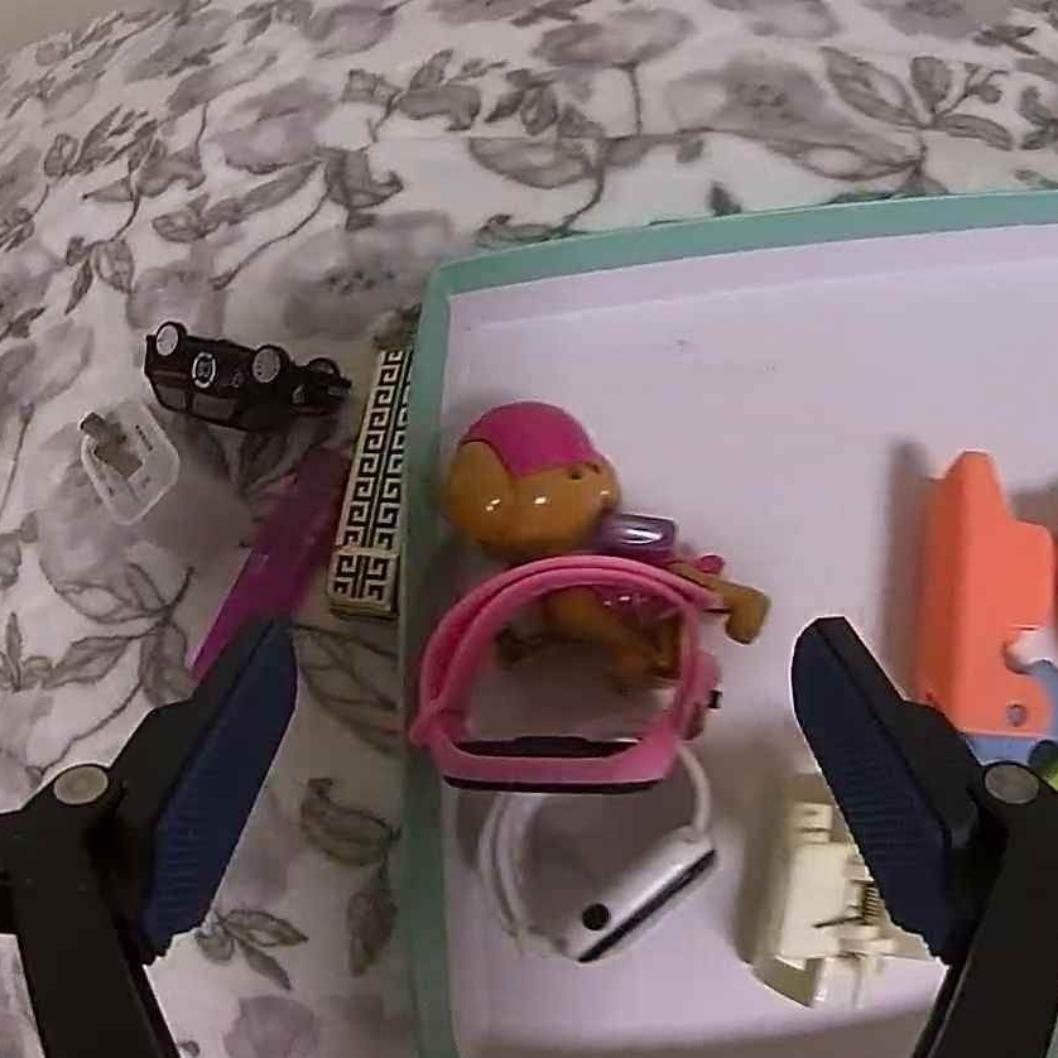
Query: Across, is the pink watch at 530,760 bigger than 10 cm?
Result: No
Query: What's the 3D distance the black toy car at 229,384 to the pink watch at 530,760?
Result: 14.5 cm
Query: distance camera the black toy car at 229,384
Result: 22.3 cm
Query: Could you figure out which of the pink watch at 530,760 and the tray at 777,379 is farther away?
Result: The tray
